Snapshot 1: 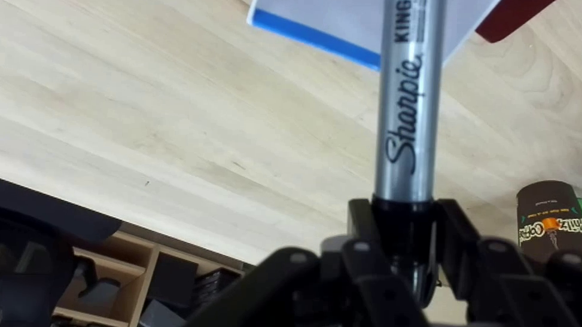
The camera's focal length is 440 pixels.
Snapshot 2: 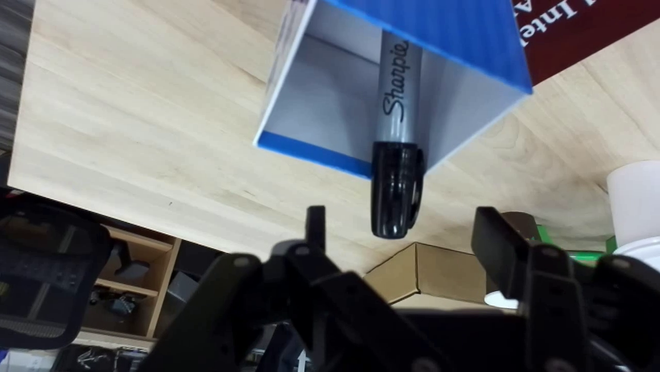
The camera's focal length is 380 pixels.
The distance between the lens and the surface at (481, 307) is 59.8 centimeters.
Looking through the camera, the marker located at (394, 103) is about 18.8 centimeters away.
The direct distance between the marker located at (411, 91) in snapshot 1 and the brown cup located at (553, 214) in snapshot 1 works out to 39.0 centimeters.
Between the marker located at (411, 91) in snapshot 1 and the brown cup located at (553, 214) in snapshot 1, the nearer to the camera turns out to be the marker.
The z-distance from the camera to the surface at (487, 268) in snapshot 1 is 11.3 centimeters.
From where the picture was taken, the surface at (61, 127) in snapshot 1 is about 49.7 centimeters away.
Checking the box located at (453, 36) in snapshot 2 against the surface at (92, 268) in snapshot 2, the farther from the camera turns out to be the surface at (92, 268) in snapshot 2.
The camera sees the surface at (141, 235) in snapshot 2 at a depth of 252.9 centimeters.
